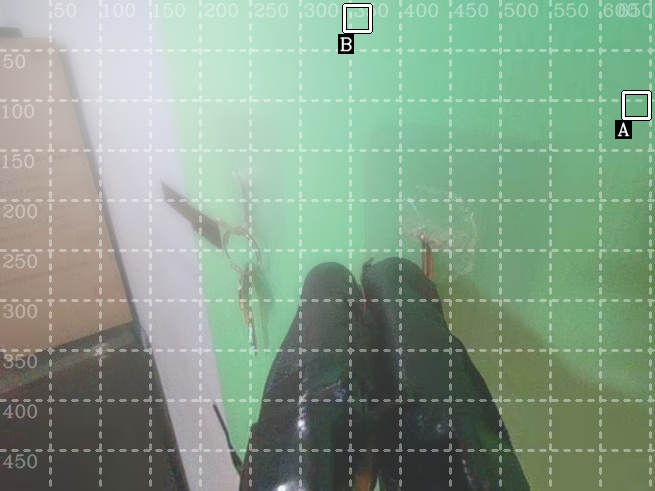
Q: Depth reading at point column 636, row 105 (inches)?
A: around 2.7 inches
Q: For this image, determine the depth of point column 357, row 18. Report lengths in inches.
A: around 4.4 inches
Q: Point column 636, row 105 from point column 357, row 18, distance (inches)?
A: around 2.8 inches
